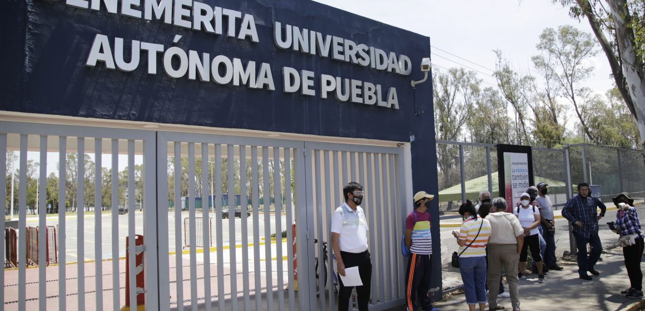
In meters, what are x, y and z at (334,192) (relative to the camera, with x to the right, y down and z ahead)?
(0.17, 0.53, 6.89)

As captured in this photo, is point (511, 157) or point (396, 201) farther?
point (511, 157)

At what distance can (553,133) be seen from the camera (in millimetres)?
32281

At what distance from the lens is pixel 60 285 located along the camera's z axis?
4.27 m

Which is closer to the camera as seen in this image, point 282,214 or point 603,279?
point 603,279

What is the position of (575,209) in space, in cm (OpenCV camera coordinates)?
(455, 97, 872)

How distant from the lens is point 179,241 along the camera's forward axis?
4930 millimetres

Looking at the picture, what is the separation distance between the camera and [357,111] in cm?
672

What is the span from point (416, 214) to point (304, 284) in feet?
5.57

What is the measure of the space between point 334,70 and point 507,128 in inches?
1252

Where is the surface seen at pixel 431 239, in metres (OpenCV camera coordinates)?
(1.44, 1.11, 6.41)

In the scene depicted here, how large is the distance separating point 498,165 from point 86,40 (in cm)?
722

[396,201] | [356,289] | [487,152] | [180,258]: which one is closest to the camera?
[180,258]

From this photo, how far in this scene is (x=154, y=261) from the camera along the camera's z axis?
4816mm

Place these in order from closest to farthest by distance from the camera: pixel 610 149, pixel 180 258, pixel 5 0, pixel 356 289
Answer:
pixel 5 0, pixel 180 258, pixel 356 289, pixel 610 149

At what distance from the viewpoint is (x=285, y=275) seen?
428 inches

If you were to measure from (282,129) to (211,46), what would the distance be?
127 cm

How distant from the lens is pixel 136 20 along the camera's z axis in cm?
481

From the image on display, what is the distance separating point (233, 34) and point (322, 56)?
1.37 m

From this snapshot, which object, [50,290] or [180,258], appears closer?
[180,258]

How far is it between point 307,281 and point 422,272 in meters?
1.53

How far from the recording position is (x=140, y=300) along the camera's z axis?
7.60m

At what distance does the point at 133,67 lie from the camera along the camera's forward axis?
4.69 meters
